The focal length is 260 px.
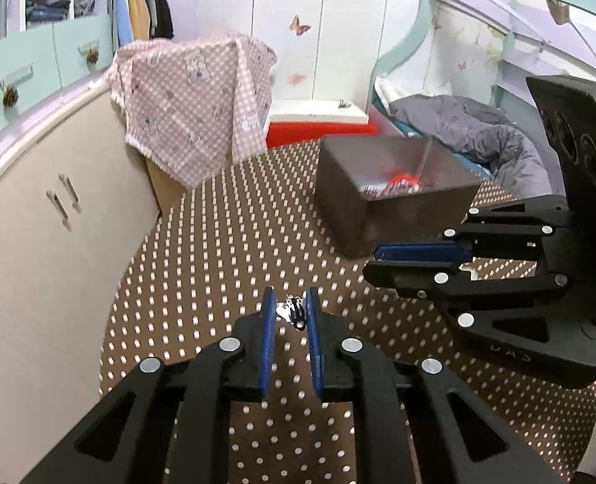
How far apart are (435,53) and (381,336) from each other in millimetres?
1924

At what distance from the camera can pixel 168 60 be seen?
633mm

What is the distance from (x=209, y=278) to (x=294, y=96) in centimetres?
157.7

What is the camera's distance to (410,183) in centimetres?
28.8

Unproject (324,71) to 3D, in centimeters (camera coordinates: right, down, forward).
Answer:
(17.4, -104.7, 135.7)

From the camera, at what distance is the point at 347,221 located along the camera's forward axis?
206 millimetres

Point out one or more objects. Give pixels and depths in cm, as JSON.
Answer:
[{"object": "small silver keychain charm", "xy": [295, 307], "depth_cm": 12.7}]

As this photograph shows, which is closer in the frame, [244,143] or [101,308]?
[101,308]

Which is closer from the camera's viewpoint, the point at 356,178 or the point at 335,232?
the point at 335,232

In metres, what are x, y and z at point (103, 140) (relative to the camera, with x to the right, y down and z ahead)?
(-0.620, -0.317, 0.610)

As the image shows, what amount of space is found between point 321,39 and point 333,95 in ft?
1.260

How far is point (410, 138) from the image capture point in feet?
0.825

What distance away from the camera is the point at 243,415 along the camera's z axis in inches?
5.07

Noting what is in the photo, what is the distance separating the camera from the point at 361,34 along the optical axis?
1.173 m

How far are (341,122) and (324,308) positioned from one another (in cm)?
135.0

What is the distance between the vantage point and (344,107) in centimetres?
139.4

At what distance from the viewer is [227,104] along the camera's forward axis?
2.547 feet

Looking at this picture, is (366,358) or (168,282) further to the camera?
(168,282)
